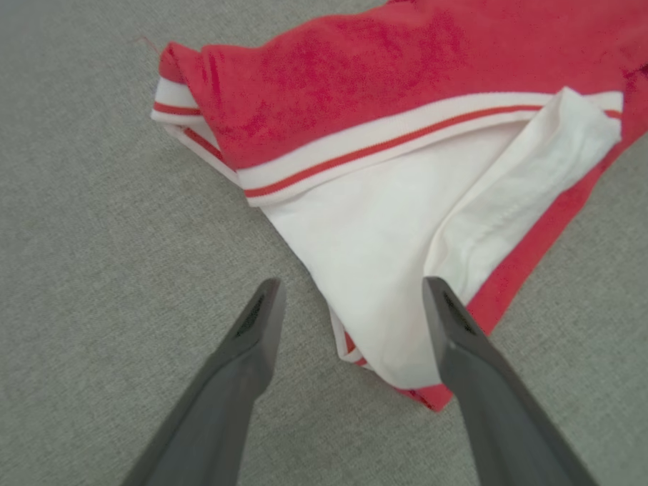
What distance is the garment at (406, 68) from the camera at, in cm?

14.2 centimeters.

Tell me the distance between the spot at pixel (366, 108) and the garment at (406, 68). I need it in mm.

23 millimeters.

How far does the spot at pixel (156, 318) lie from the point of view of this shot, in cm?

15.8 centimeters.

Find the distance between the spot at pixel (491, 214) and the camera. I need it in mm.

128 millimeters.

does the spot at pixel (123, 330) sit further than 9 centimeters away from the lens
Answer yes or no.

Yes.

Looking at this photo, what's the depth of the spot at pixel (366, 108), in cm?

14.5 centimeters.

